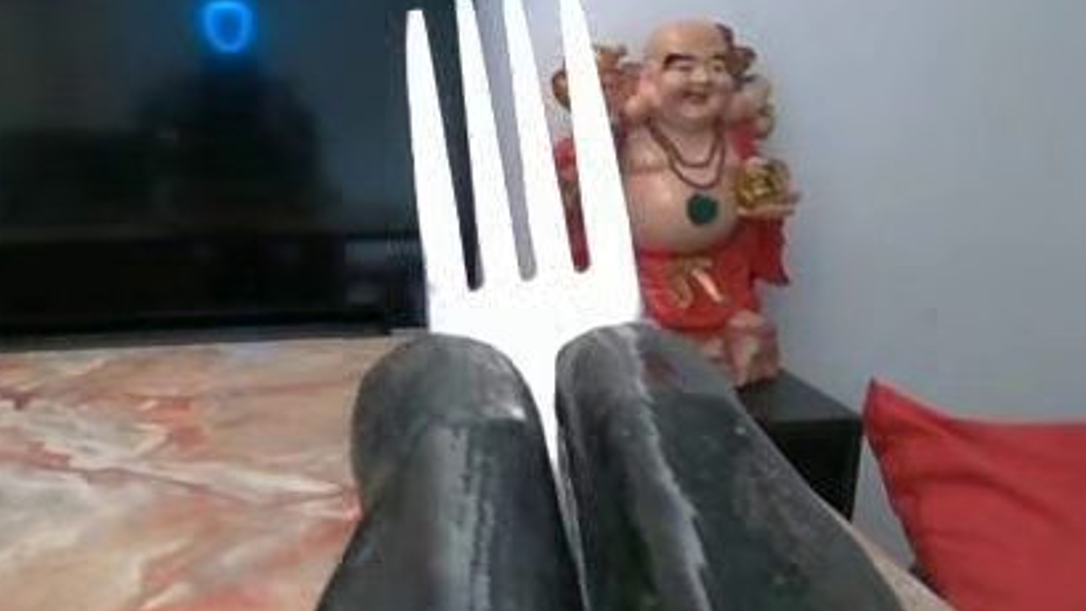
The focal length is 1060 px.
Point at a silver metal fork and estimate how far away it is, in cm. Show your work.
Position in the image: (548, 304)
Edge pixels: (425, 254), (627, 226)
Span in the image = √((627 - 425)² + (254 - 226)²) = 204 px
Real span ≈ 2.2 cm
Depth = focal length × real span / span in the image = 1060 × 2.2 / 204 = 11.4 cm
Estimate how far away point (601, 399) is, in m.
0.077
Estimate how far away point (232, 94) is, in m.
0.925
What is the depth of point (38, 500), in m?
0.506
